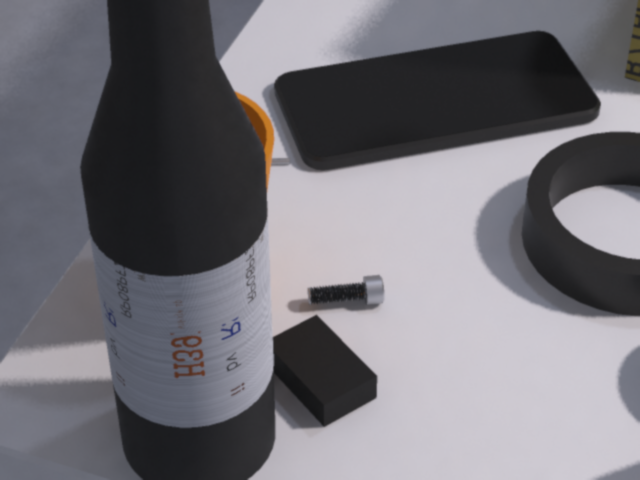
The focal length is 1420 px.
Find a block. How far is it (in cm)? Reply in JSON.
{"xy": [322, 370], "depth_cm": 56.0}
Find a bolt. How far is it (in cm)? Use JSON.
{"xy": [350, 291], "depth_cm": 60.0}
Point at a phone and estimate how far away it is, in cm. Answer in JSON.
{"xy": [433, 99], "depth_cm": 69.7}
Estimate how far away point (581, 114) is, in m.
0.690
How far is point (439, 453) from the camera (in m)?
0.546
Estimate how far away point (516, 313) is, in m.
0.601
